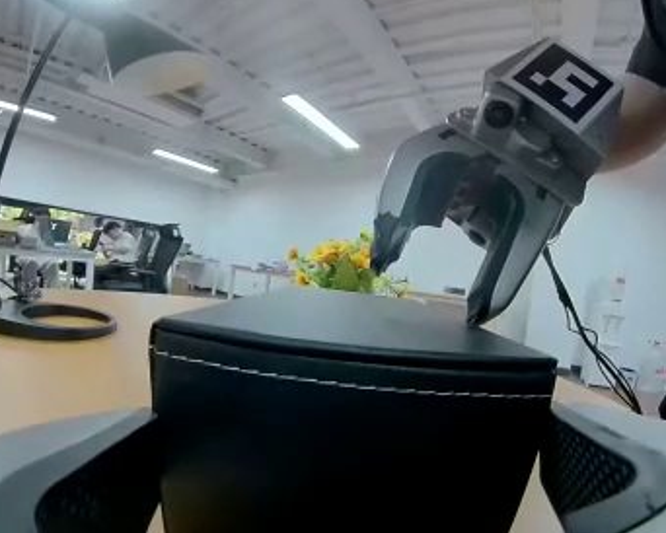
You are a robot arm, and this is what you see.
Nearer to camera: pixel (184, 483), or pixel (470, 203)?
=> pixel (184, 483)
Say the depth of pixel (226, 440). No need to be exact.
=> about 7 centimeters
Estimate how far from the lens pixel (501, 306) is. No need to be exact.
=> about 14 centimeters
